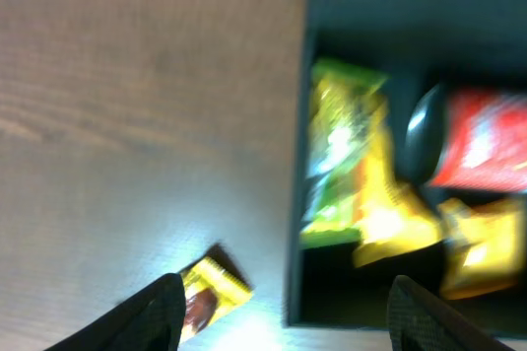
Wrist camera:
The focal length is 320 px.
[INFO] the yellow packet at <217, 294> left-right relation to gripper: left
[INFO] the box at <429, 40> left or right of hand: right
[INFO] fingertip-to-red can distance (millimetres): 172
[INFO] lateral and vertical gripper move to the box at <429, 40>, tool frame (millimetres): 90 right, 62 up
